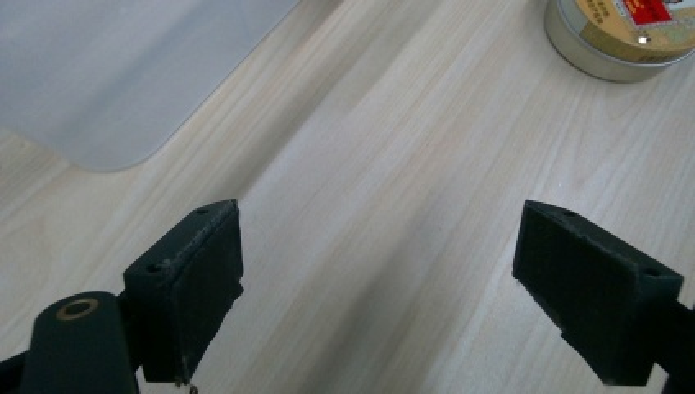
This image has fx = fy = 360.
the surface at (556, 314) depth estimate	8.1 centimeters
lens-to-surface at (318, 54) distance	17.8 centimeters
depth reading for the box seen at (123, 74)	17.2 centimeters
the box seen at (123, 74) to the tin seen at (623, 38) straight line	23.2 centimeters
